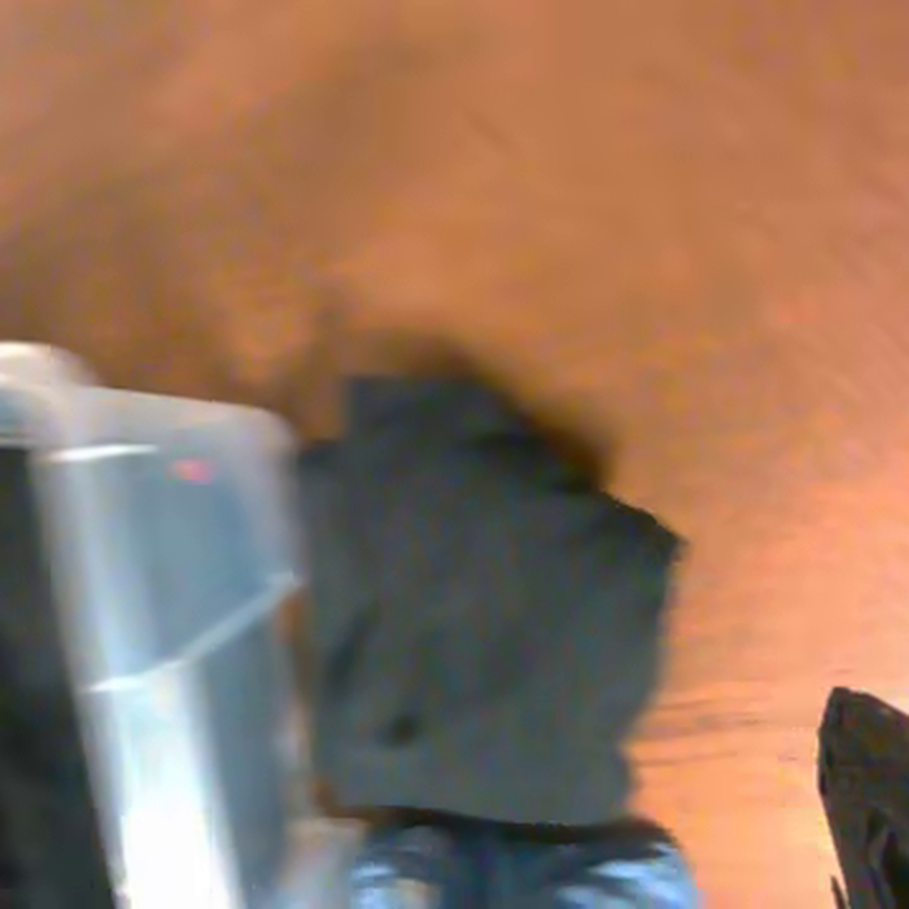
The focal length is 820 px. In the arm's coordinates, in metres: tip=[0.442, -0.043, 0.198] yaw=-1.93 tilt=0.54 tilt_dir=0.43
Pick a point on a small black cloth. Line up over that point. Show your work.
Small black cloth: at (488, 569)
Where the gripper would land: (574, 552)
Error right in the picture ≈ -0.025 m
Error up in the picture ≈ -0.007 m
Picture right, in the arm's axes = (cos(yaw), sin(yaw)) = (cos(-1.93), sin(-1.93)) = (-0.352, -0.936)
Picture up, in the arm's axes = (-sin(yaw), cos(yaw)) = (0.936, -0.352)
Move = error right * picture right + error up * picture up = -0.025 * (-0.352, -0.936) + (-0.007) * (0.936, -0.352) = (0.002, 0.026) m
Goal = tip + move = (0.442, -0.043) + (0.002, 0.026) = (0.444, -0.017) m
Length of the move = sqrt(0.002^2 + 0.026^2) = 0.026 m
Lined up before moving (within 0.02 m)? 0.026 >= 0.02, so no
